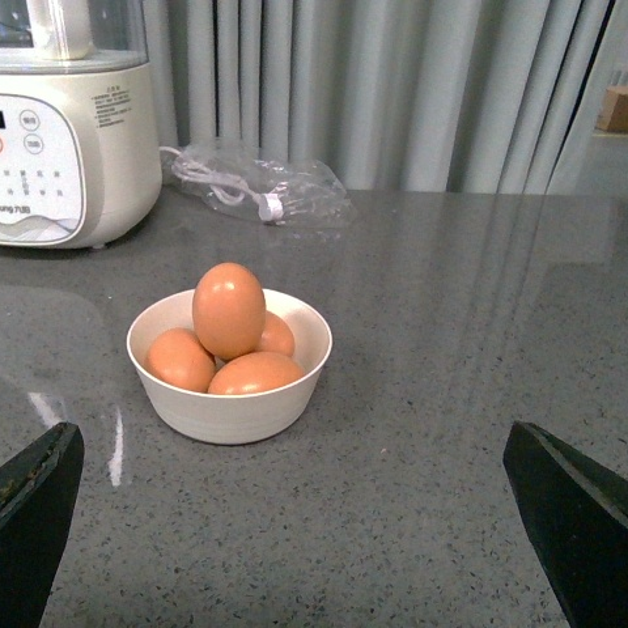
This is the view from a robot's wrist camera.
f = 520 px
Can you confirm the jaws are lined up with the egg located at [228, 304] to within 4 centimeters? no
Am I to the right of the round white bowl located at [221, 419], meaning I should slide left? yes
Approach-axis distance from fingertips to the egg located at [228, 304], please. In cm, please. 17.3
